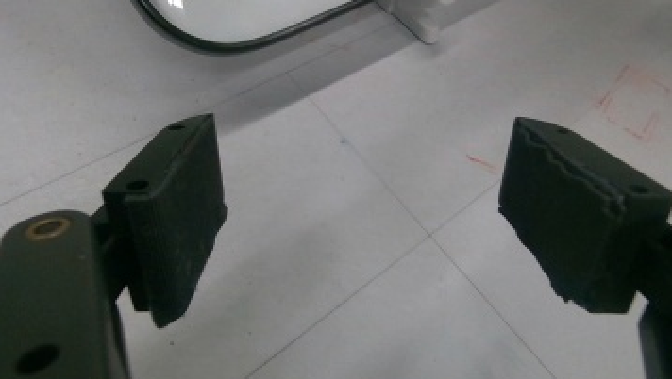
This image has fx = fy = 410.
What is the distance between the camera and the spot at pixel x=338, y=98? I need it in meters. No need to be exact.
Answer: 0.17 meters.
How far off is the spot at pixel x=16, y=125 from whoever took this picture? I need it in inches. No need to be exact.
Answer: 6 inches.
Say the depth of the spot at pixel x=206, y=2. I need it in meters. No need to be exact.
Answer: 0.13 meters.
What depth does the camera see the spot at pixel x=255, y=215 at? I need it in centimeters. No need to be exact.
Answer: 14 centimeters.
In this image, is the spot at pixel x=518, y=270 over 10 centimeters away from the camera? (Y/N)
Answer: Y.
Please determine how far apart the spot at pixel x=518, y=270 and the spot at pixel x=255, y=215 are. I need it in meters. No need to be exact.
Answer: 0.10 meters.
